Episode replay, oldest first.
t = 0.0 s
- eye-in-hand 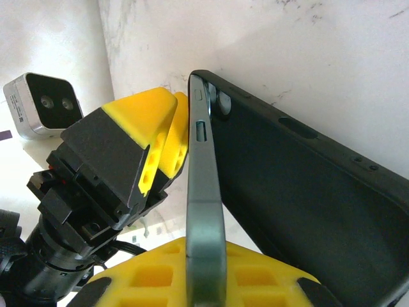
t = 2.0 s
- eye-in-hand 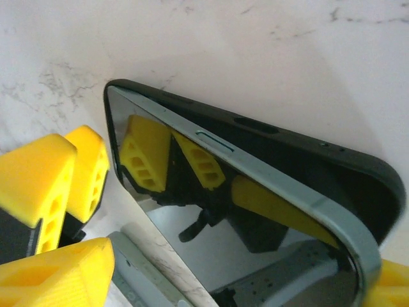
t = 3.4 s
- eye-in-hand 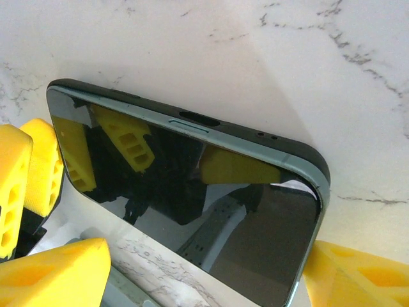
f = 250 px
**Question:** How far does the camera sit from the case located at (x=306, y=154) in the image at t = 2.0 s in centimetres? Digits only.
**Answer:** 8.2

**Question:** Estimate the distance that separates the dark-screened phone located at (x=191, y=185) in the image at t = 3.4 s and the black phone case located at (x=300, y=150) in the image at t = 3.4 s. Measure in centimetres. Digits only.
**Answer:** 4.2

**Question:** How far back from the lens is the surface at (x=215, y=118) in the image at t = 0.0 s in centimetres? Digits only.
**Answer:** 14.8

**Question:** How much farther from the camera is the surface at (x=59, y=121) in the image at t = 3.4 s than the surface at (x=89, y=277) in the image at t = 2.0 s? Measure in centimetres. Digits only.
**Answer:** 5.9

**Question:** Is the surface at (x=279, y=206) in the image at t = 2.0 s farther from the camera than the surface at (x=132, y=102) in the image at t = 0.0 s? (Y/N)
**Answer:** N

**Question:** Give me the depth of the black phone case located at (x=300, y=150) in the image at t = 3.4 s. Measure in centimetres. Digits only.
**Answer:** 8.1

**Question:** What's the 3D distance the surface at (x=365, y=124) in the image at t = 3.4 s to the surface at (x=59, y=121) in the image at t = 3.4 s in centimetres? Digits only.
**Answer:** 14.2

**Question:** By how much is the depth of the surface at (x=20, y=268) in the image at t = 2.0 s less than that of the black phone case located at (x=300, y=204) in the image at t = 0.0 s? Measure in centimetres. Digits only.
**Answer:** 3.2

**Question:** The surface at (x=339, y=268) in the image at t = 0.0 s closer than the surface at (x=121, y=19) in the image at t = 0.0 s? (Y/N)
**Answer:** Y

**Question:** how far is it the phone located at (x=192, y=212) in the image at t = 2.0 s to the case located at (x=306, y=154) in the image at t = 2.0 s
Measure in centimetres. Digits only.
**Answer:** 6.2

